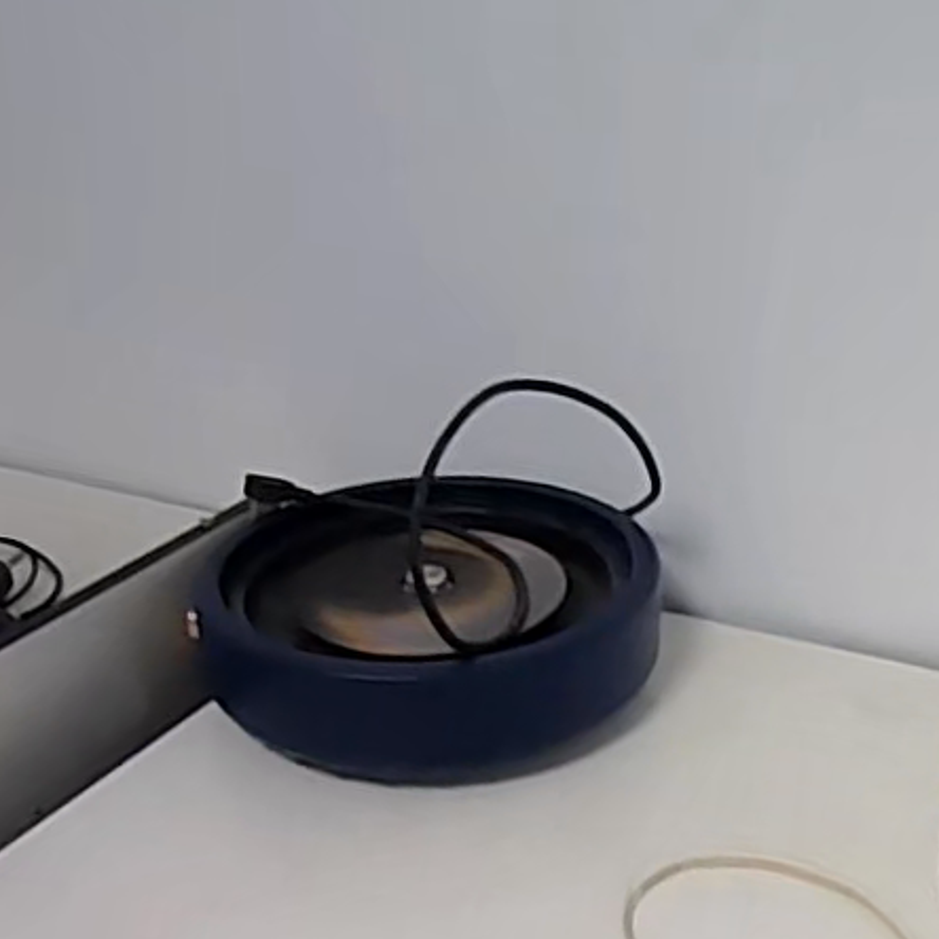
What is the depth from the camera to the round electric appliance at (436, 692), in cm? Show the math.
Opposite edges: (192, 647), (661, 616)
Physical size across the line of sight ≈ 31.9 cm
Apparent size = √((661 − 192)² + (647 − 616)²) = 470 px
Focal length ≈ 1200 px
Depth = focal length × physical size ÷ apparent size = 1200 × 31.9 ÷ 470 = 81.4 cm
